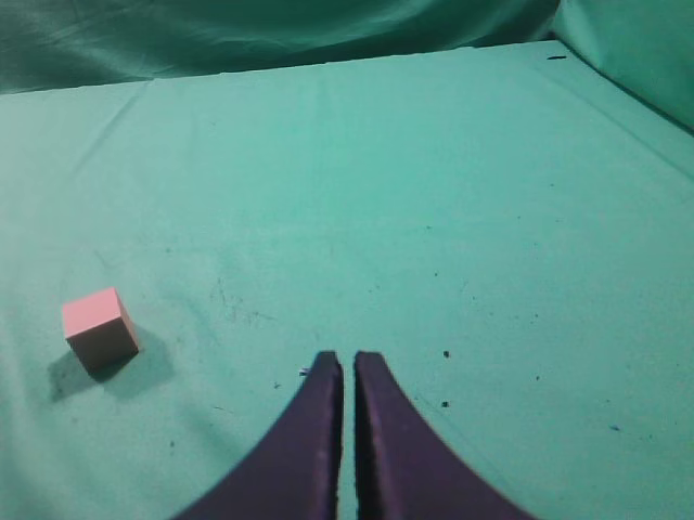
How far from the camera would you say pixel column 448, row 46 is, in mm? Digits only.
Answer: 707
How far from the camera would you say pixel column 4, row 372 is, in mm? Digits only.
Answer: 317
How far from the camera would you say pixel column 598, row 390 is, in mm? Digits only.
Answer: 264
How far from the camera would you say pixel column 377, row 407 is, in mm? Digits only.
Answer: 89
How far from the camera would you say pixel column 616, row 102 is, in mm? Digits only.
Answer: 509
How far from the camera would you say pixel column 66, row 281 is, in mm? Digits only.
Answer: 381
